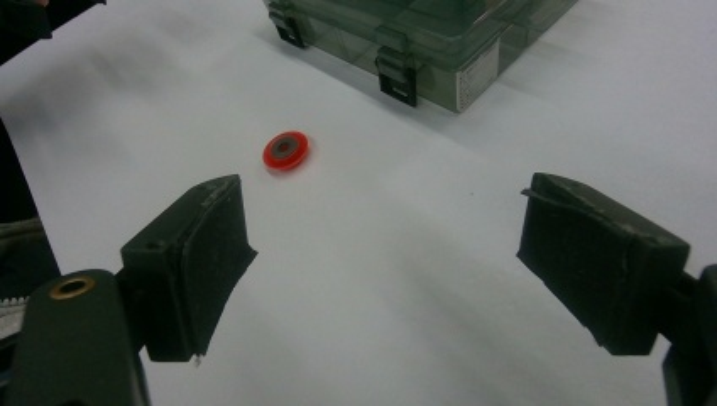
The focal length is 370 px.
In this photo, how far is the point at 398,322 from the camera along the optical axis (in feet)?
0.51

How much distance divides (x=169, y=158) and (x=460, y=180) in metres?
0.20

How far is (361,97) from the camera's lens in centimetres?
23.8

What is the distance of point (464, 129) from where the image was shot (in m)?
0.20

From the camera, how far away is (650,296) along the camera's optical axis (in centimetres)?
7.0

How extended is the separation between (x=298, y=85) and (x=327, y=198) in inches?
4.18

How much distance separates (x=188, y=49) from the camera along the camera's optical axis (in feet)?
1.10

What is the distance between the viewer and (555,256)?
0.292 feet

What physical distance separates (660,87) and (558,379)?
0.512 feet

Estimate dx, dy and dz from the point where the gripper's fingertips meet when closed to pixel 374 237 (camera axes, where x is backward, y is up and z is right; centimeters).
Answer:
(-6.8, -1.1, -0.1)

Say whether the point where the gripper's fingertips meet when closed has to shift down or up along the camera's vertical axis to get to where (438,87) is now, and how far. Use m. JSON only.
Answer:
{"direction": "up", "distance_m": 0.070}

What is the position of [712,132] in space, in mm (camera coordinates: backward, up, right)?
(-163, 31, 158)

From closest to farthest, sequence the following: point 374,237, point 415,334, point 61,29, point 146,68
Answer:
point 415,334 < point 374,237 < point 146,68 < point 61,29

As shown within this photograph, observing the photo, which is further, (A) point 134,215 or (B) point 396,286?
(A) point 134,215

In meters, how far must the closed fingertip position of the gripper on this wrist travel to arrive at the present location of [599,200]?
0.06

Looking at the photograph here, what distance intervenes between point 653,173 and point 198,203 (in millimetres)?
183

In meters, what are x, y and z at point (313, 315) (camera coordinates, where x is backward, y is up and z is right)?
(-0.167, -0.051, -0.020)

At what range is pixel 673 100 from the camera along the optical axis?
0.583 ft

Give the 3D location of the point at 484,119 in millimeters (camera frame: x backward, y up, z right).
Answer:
(-202, 46, 70)

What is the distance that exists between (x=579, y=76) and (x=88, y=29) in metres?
0.50

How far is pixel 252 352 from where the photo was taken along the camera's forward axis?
0.17 m

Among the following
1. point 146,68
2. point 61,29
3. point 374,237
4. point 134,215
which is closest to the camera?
point 374,237

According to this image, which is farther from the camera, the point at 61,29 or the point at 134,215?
the point at 61,29

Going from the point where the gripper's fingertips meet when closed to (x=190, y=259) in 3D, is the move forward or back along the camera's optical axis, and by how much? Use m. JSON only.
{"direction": "back", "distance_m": 0.043}

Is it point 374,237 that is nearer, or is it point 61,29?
point 374,237

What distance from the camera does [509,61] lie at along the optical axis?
215 millimetres

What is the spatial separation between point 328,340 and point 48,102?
37.9 cm
